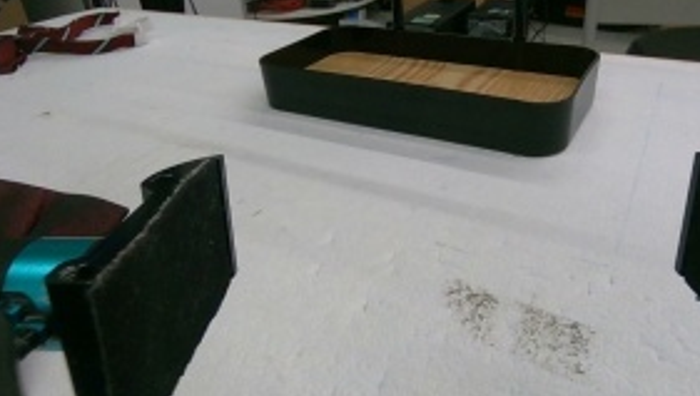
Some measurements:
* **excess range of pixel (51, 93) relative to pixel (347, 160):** 0.138 meters
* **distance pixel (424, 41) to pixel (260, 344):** 0.261 meters
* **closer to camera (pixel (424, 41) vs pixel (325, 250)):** pixel (325, 250)
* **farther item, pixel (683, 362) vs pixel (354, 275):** pixel (354, 275)
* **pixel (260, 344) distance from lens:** 0.181 meters
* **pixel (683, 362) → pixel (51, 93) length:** 0.436 meters
